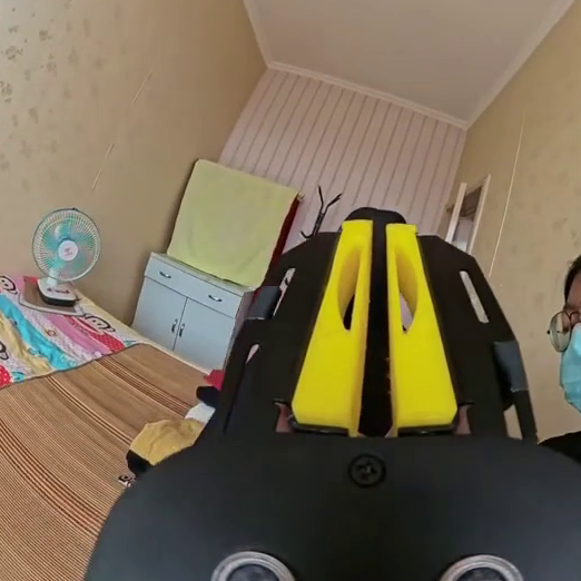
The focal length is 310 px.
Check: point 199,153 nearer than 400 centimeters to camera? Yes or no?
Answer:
Yes.
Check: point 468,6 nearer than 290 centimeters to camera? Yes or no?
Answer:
Yes.
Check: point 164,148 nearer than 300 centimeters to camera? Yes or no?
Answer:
Yes.
